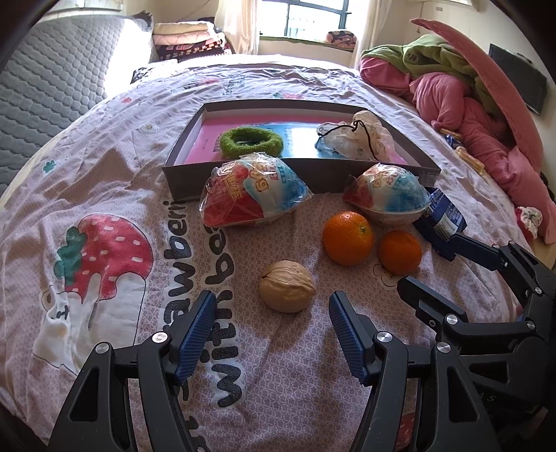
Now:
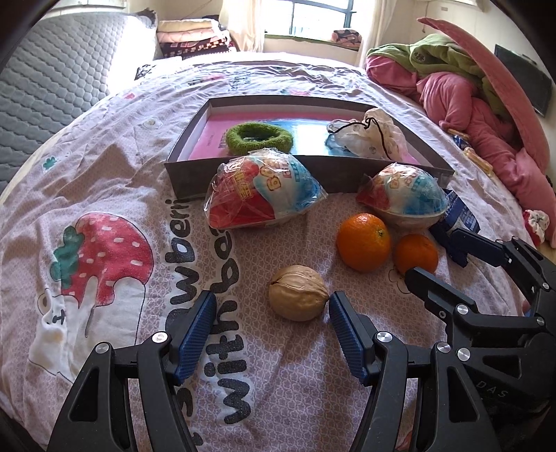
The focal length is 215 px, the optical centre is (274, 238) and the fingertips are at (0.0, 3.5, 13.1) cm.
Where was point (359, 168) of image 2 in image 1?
[344, 169]
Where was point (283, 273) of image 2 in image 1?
[272, 268]
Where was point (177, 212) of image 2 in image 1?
[174, 213]
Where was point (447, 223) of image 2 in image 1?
[433, 219]
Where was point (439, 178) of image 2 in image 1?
[423, 176]
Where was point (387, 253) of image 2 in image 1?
[370, 248]
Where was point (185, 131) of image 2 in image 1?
[181, 136]
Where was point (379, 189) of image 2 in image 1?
[363, 189]
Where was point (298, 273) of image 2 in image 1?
[285, 269]
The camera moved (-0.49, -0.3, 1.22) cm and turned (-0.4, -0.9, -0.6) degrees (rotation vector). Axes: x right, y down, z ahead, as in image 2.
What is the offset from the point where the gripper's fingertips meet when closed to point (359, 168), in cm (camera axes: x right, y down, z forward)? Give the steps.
Match in image 1: (344, 169)
Lens distortion: too large to triangulate
Depth by eye ≈ 16.6 cm
Right of the camera ≈ 7.2 cm
Down from the camera ≈ -6.0 cm
From the fingertips = (right, down, depth) - fingertips = (7.2, -6.0, 16.6) - (0.0, 3.5, 13.1) = (7.2, -9.5, 3.5) cm
Would the fingertips close on that exact spot? no
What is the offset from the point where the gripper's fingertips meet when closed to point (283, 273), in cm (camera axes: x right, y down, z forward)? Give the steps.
Match in image 1: (272, 268)
Lens distortion: too large to triangulate
Depth by eye ≈ 11.6 cm
Right of the camera = (x - centre x) × depth / focal length = (283 - 274) × 11.6 / 215 = 0.5 cm
Down from the camera = (y - centre y) × depth / focal length = (273 - 238) × 11.6 / 215 = 1.9 cm
From the fingertips = (right, down, depth) - fingertips = (0.5, 1.9, 11.6) - (0.0, 3.5, 13.1) = (0.5, -1.6, -1.5) cm
Would the fingertips close on that exact spot? no
